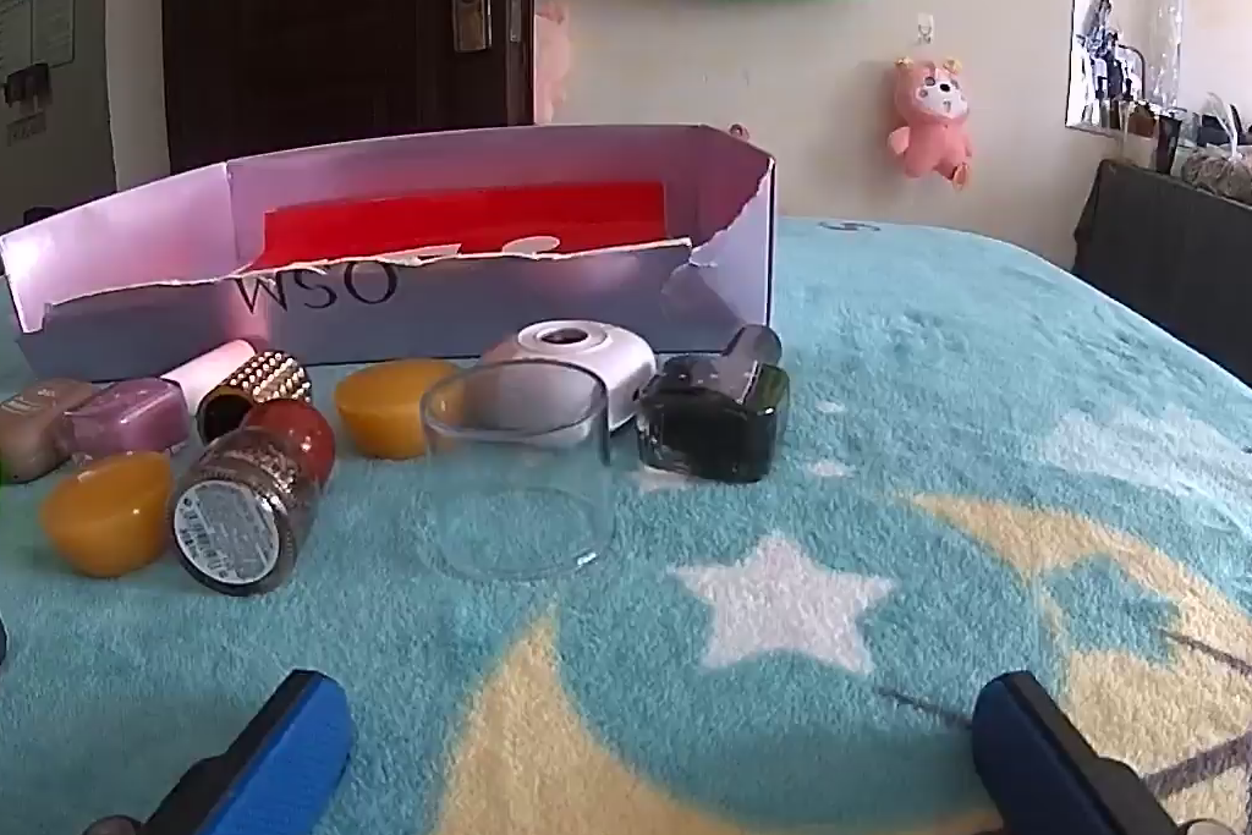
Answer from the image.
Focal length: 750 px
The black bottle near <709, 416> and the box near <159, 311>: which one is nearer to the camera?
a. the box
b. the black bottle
b. the black bottle
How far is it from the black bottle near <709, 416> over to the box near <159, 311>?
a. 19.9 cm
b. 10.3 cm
a. 19.9 cm
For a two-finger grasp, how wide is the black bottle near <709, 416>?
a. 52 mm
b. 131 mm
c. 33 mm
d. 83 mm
c. 33 mm
